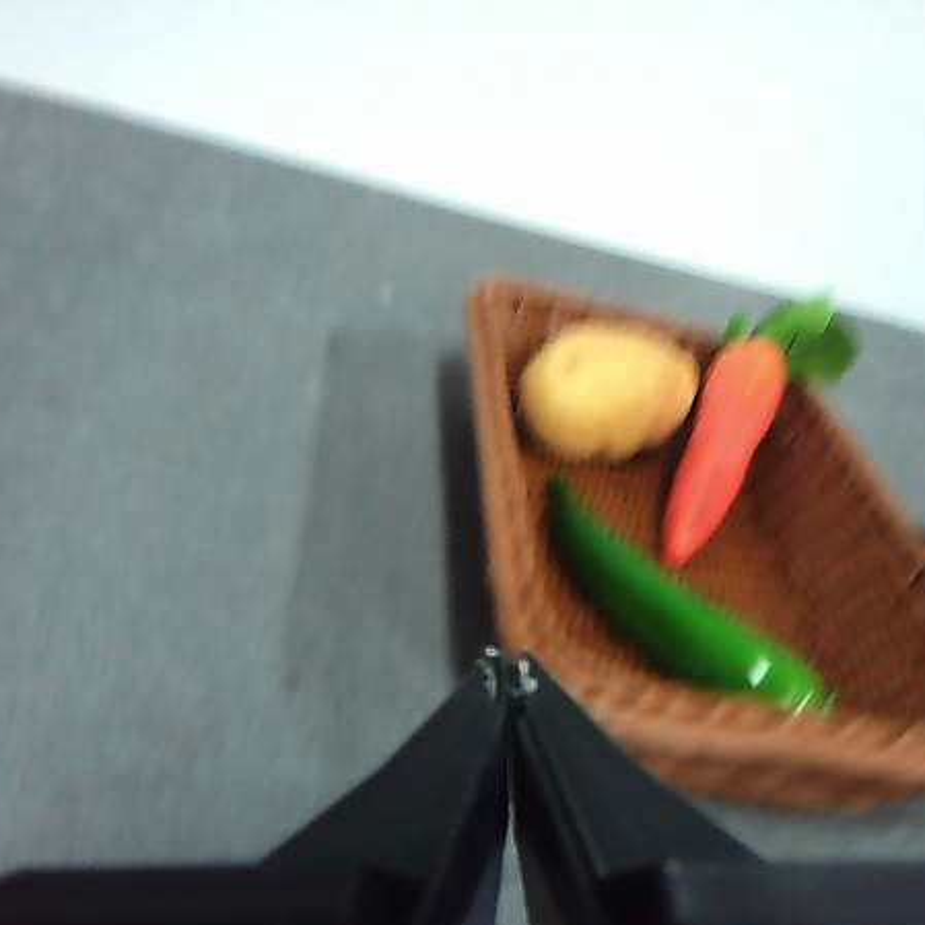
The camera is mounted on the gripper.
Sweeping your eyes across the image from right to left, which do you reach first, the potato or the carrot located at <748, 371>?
The carrot.

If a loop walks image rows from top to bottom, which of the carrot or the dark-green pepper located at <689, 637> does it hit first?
The carrot.

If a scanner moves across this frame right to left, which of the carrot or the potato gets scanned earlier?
The carrot.

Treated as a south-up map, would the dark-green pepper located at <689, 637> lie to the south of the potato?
No.

